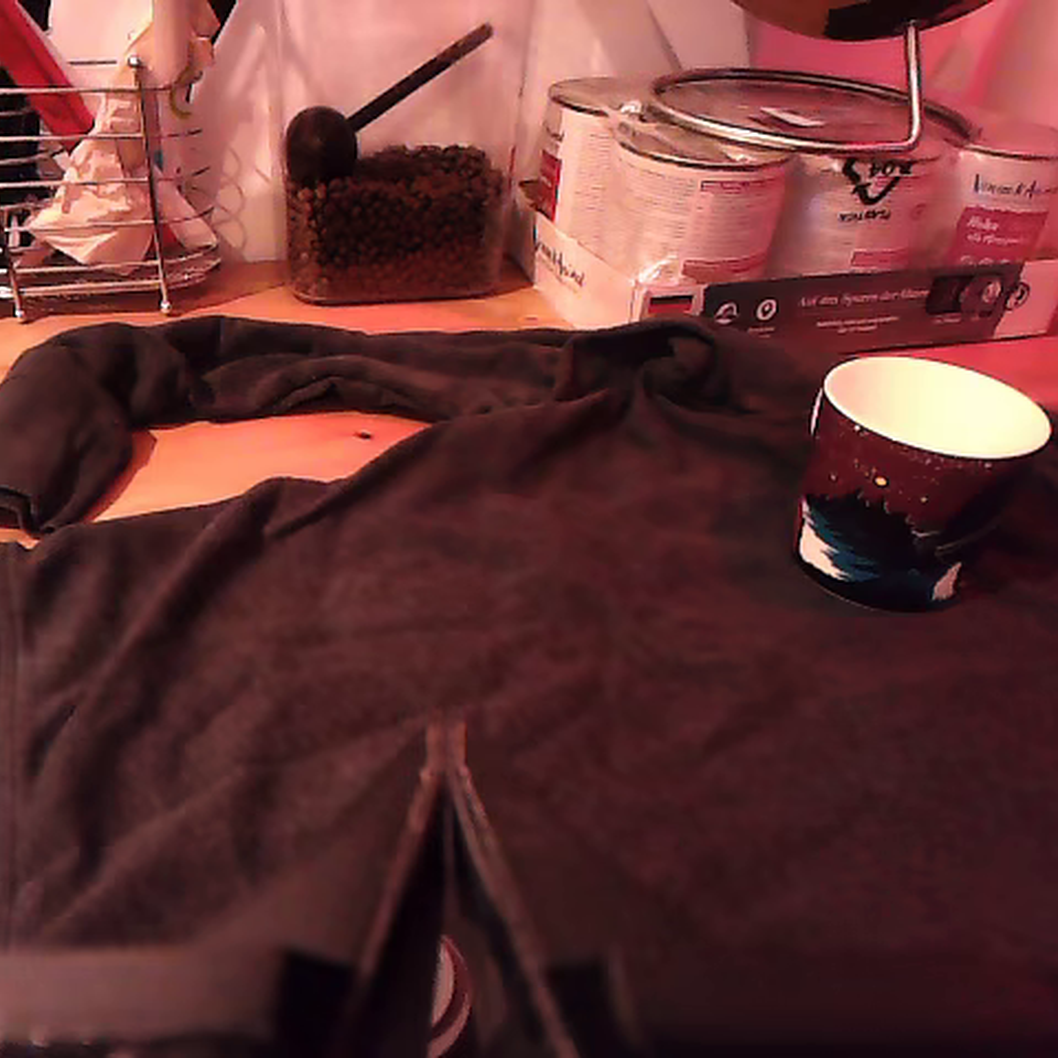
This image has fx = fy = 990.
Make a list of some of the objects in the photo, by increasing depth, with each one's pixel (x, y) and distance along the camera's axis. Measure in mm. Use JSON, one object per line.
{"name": "paper cup", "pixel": [913, 461], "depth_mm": 370}
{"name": "tin can", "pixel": [691, 206], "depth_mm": 540}
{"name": "tin can", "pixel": [840, 212], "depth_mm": 567}
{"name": "crumpled paper bag", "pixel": [100, 210], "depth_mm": 580}
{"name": "tin can", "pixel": [578, 139], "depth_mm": 609}
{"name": "clear container", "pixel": [424, 206], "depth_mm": 629}

